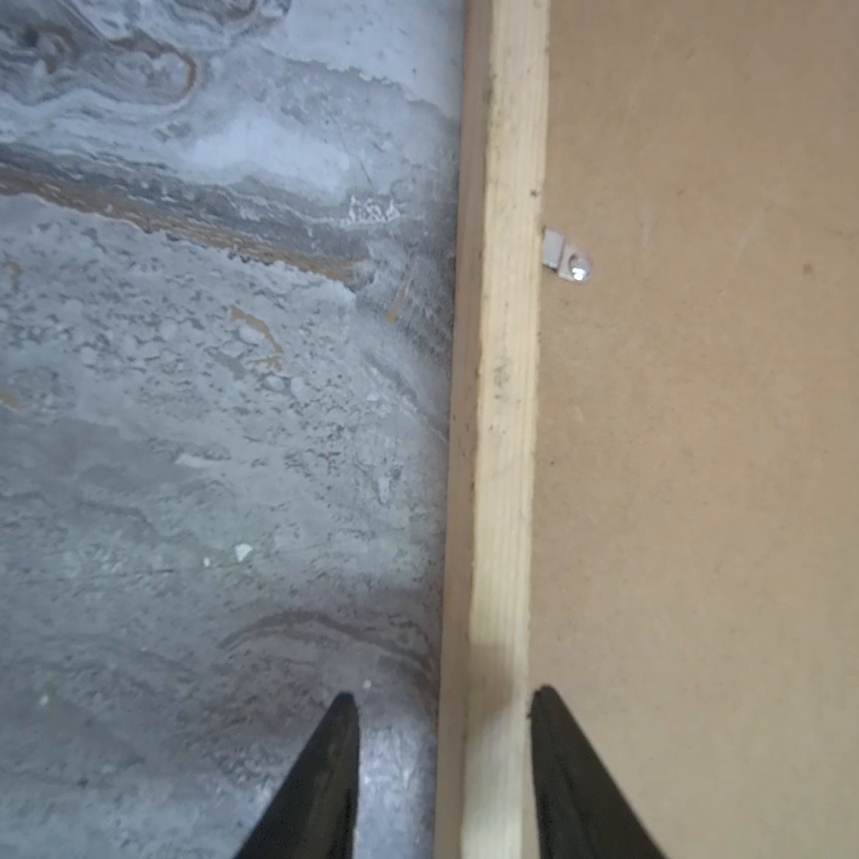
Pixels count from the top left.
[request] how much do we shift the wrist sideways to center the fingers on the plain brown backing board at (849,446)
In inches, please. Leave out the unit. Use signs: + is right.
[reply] 4.8
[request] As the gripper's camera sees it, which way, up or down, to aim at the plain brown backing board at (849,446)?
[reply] up
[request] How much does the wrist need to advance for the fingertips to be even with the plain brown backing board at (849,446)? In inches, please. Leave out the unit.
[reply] 2.5
